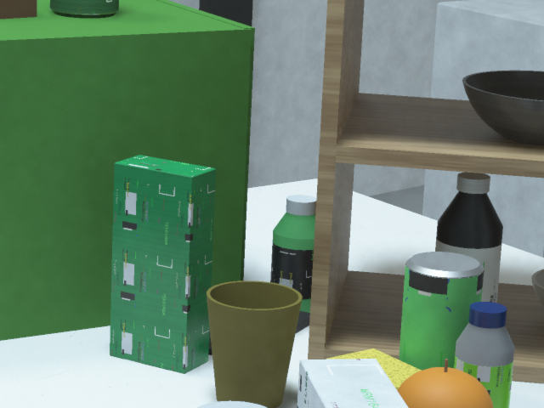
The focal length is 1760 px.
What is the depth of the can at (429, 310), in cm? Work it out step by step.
True size ≈ 5.7 cm
Opposite edges: (402, 308), (468, 313)
Size in pixels = sqrt((468 - 402)^2 + (313 - 308)^2) = 66 px
Depth = focal length * true size / size in pixels = 1760 * 5.7 / 66 = 152.0 cm
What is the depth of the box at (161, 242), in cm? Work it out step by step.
True size ≈ 18.2 cm
Opposite edges: (157, 366), (165, 160)
Size in pixels = sqrt((165 - 157)^2 + (366 - 160)^2) = 206 px
Depth = focal length * true size / size in pixels = 1760 * 18.2 / 206 = 155.5 cm
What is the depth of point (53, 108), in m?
1.568
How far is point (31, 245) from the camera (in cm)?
159.0
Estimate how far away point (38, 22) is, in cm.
163.1
